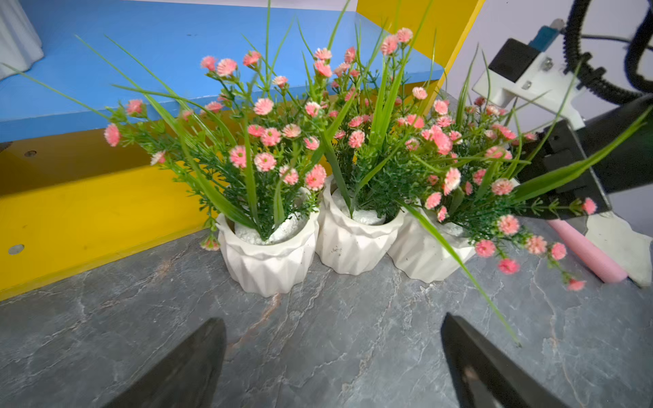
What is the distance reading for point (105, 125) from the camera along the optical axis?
14.5 cm

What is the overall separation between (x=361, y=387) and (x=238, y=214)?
0.172 meters

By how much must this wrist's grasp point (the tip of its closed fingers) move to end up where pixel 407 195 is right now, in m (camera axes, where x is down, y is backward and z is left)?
(-0.054, -0.058, -0.053)

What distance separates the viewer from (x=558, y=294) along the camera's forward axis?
0.288 m

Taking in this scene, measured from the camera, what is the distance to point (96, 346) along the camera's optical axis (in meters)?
0.181

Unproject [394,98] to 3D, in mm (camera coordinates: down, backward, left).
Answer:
(-62, -148, -43)

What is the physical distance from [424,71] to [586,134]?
0.557ft

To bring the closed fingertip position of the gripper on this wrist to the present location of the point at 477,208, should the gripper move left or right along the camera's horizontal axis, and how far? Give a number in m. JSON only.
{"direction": "right", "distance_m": 0.111}

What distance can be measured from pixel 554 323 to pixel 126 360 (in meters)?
0.428

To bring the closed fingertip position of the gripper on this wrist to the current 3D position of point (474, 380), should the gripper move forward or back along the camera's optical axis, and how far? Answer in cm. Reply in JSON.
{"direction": "back", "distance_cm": 1.8}

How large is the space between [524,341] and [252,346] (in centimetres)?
28.1

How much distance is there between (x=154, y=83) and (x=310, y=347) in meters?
0.235

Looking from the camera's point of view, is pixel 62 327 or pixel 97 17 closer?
pixel 62 327

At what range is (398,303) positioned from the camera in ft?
0.805

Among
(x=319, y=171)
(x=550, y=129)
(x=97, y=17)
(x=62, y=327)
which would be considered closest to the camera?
(x=319, y=171)

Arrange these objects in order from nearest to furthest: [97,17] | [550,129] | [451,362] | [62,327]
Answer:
[451,362]
[550,129]
[62,327]
[97,17]

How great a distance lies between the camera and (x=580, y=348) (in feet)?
0.821

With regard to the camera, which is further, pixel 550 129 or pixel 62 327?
pixel 62 327

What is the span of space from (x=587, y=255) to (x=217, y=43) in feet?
1.704

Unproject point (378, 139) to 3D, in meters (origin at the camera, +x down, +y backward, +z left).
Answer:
(-0.036, -0.143, -0.031)

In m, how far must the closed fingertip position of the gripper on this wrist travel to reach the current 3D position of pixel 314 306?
0.143

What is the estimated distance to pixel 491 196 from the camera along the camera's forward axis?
0.547ft

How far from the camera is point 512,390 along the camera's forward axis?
60 mm

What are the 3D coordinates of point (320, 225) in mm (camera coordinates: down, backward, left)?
(23, -223, 8)

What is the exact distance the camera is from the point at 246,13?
0.936 feet

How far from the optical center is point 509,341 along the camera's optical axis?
0.241 meters

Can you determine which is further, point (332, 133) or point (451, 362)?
point (332, 133)
